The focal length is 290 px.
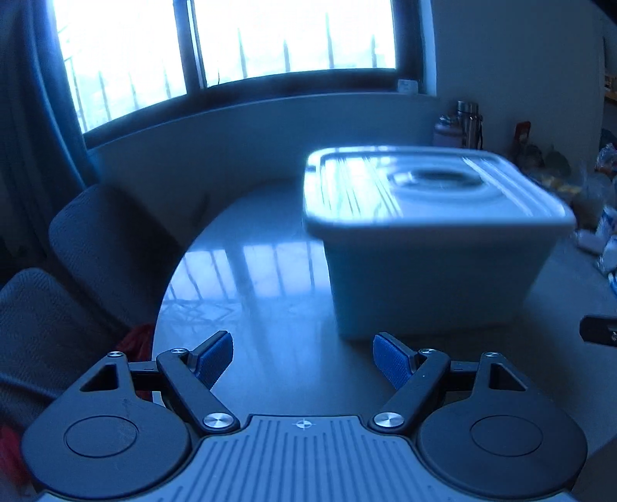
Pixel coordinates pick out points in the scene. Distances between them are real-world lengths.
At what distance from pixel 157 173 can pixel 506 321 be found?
997 millimetres

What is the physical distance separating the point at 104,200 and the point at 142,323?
0.419 m

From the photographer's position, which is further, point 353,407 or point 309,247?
point 309,247

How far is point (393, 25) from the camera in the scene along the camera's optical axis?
0.629 meters

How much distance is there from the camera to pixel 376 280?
28.2cm

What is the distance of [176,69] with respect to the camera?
0.743m

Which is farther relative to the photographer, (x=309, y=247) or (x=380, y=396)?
(x=309, y=247)

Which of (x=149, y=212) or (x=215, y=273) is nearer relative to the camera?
(x=215, y=273)

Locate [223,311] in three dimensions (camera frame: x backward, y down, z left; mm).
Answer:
(-458, 71, 134)

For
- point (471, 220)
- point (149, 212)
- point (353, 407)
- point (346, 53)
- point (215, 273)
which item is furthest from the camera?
point (149, 212)

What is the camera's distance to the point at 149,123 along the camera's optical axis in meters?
0.830

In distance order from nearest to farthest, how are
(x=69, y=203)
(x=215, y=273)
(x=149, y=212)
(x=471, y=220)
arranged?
1. (x=471, y=220)
2. (x=215, y=273)
3. (x=69, y=203)
4. (x=149, y=212)

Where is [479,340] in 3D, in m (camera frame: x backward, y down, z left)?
(-0.359, 0.105, -0.252)

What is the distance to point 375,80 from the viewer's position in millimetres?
775

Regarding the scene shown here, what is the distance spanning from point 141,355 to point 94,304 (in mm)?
186

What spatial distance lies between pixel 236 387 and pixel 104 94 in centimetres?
115.8

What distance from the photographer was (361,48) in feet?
2.413

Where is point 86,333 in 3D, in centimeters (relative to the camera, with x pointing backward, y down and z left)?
(-58.7, 17.4, 57.0)

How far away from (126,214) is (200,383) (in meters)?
0.973

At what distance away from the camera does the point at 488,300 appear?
0.305m

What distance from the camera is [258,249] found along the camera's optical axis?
0.598 meters

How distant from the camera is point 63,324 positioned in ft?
1.708

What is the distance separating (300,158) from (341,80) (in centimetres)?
30.6
